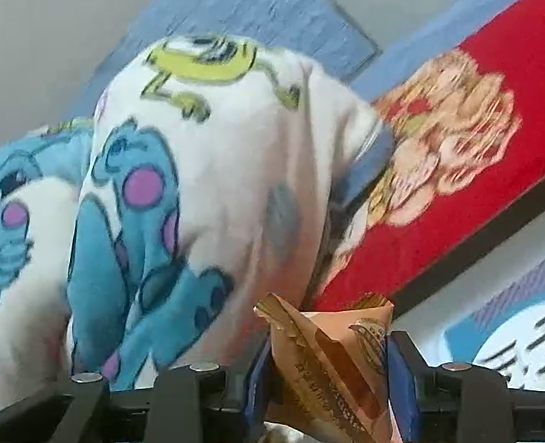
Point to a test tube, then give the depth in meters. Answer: not in view
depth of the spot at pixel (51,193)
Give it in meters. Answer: 0.530m
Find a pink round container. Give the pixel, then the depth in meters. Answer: pink round container not found
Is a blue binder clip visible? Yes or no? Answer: no
